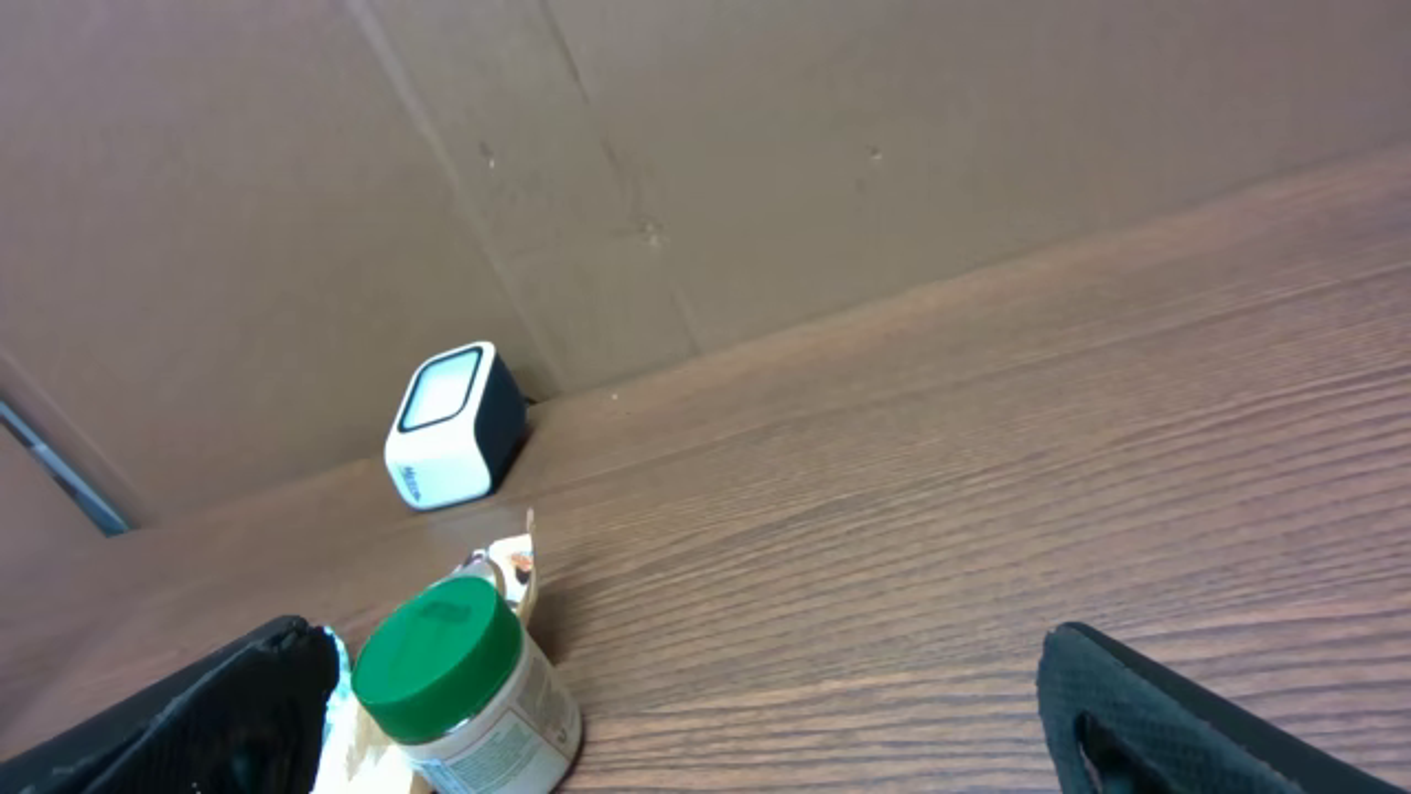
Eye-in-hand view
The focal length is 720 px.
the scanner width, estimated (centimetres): 12.6
